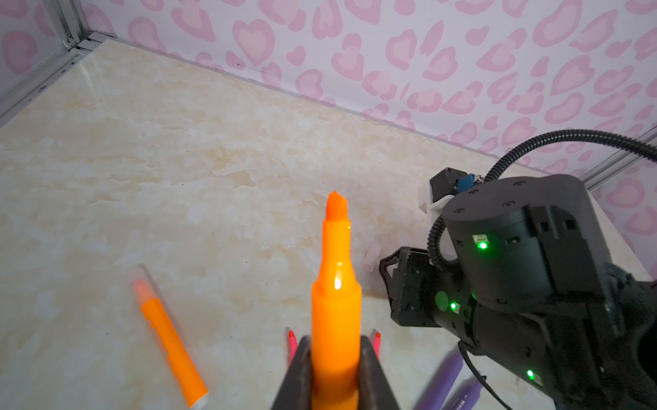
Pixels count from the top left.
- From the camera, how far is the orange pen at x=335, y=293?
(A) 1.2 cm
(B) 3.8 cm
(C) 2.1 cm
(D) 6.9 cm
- (D)
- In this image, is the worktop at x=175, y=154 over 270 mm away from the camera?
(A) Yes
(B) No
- (A)
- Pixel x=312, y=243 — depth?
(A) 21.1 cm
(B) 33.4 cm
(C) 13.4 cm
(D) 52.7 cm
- (B)
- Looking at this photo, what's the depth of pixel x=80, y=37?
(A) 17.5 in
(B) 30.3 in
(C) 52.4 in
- (A)
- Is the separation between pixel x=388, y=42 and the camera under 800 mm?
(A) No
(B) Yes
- (B)
